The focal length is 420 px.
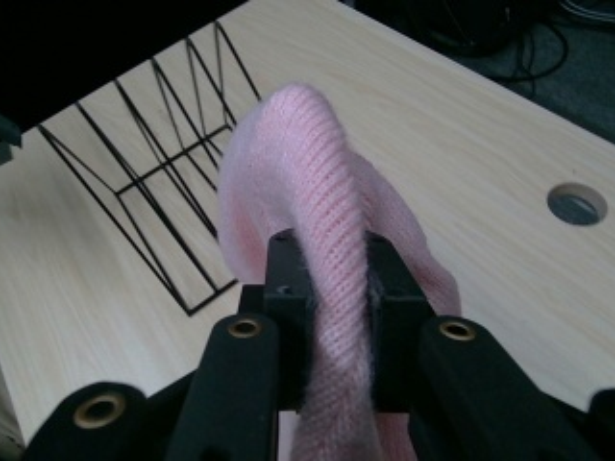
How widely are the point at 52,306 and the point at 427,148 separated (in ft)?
1.408

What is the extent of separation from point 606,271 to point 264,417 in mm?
411

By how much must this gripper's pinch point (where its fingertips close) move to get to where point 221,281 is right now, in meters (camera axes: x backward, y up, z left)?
(-0.292, -0.043, 0.086)

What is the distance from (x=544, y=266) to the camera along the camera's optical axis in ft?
1.242

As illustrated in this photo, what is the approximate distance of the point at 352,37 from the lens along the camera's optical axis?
0.579m

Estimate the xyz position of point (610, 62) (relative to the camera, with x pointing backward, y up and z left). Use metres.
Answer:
(-1.446, 0.562, -1.008)

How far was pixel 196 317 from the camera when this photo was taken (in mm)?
389

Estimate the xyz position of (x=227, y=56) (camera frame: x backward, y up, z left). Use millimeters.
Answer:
(-594, 250, 115)

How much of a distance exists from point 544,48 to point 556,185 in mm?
1382

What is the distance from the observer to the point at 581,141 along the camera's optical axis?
1.459 ft

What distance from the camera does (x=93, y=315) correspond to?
40.2 cm

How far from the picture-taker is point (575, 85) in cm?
141.1

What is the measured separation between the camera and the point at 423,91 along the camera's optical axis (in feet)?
1.673

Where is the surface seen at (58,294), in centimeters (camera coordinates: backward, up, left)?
(-41.9, -6.7, 26.0)

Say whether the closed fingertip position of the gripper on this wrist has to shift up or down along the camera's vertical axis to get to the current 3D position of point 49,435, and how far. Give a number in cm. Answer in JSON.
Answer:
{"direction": "down", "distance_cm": 1.8}

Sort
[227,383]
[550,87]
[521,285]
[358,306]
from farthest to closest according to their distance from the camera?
[550,87] > [521,285] > [358,306] > [227,383]

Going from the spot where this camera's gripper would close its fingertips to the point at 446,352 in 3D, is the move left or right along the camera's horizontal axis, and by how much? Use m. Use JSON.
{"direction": "right", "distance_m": 0.019}

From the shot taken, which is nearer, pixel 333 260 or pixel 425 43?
pixel 333 260

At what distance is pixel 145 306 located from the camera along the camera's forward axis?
1.313 ft

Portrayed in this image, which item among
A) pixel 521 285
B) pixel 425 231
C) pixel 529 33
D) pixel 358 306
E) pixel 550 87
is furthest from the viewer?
pixel 529 33

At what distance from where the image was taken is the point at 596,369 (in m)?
0.330

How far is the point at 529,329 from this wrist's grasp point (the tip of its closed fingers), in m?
0.308

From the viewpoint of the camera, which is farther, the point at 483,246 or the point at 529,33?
the point at 529,33

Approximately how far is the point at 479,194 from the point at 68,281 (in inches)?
17.03

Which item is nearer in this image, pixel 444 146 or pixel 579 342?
pixel 579 342

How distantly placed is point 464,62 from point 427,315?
164.4 cm

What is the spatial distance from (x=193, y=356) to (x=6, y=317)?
0.215 meters
